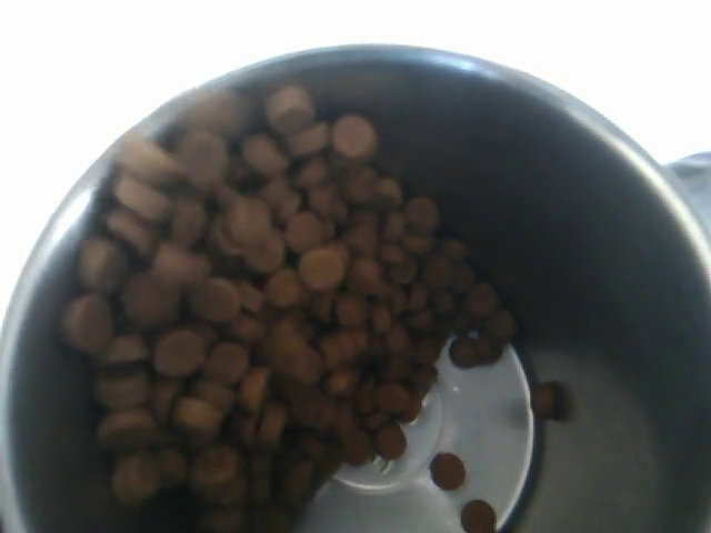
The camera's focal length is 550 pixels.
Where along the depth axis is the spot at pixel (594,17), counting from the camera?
around 36.5 centimetres

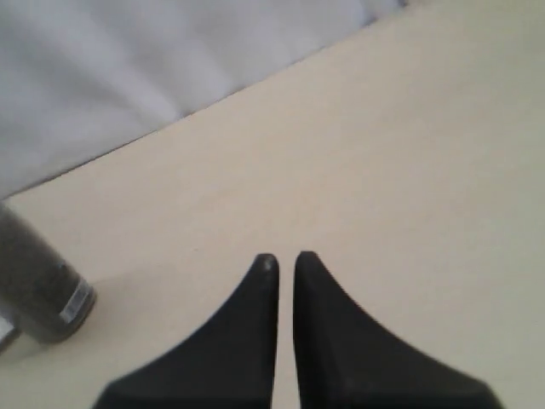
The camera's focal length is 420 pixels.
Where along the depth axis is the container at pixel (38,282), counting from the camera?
around 36.8 centimetres

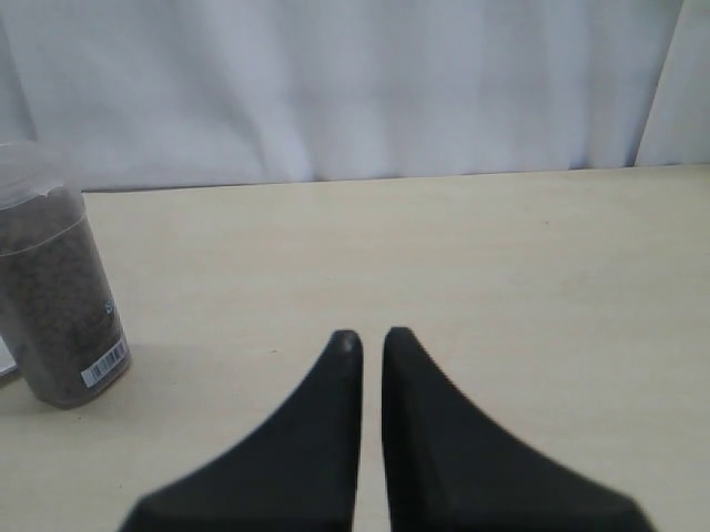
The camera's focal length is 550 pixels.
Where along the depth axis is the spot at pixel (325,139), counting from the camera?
around 65.6 centimetres

